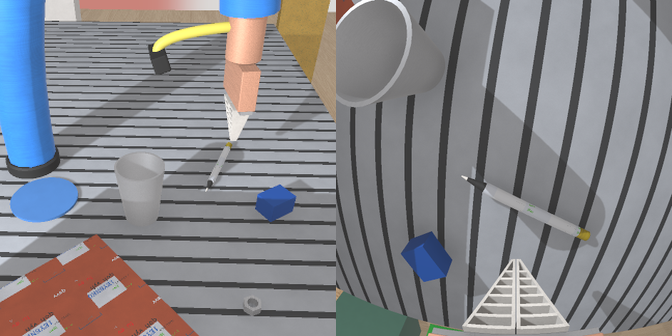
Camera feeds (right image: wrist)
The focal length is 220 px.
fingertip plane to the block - 0.037m
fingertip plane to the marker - 0.056m
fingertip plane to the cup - 0.029m
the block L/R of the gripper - left
